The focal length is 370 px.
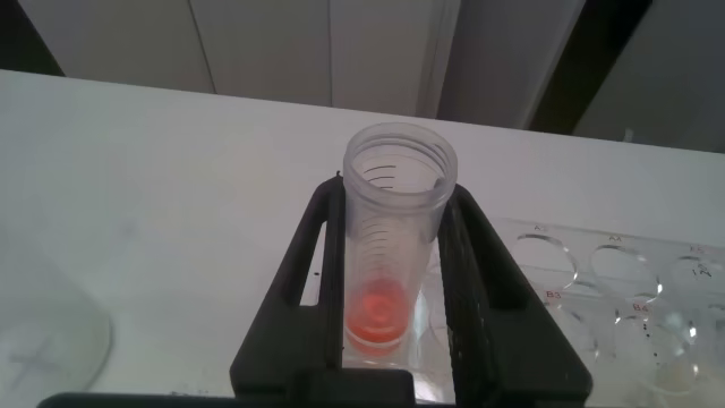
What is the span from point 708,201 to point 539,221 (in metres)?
0.14

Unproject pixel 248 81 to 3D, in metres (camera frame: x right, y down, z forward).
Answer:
(-0.356, -0.407, 1.176)

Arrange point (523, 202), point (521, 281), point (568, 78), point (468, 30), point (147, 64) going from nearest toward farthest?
point (521, 281) < point (523, 202) < point (468, 30) < point (147, 64) < point (568, 78)

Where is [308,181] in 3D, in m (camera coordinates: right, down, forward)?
(-0.038, -0.020, 0.277)

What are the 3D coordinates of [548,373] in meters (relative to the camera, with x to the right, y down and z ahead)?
(0.034, 0.030, 0.066)

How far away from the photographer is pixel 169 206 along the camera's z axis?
0.845ft

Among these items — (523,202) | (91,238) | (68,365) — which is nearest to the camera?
(68,365)

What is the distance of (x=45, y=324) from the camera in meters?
0.20

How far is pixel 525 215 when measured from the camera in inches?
10.45

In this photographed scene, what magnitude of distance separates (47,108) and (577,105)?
1.52 metres

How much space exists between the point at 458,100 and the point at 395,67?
304 mm

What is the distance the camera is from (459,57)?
978 mm

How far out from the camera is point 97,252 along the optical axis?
233 millimetres

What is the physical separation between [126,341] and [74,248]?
8.1 centimetres

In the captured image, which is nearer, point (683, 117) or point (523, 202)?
point (523, 202)

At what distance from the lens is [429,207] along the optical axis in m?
0.11

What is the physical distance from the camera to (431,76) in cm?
79.0

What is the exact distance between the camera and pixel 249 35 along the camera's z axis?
105.2 cm

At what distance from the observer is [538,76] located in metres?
0.86

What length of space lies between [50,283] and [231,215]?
111 mm

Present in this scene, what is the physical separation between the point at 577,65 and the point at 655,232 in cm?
124.1

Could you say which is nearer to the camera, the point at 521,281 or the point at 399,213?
the point at 521,281

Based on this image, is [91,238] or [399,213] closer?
[399,213]
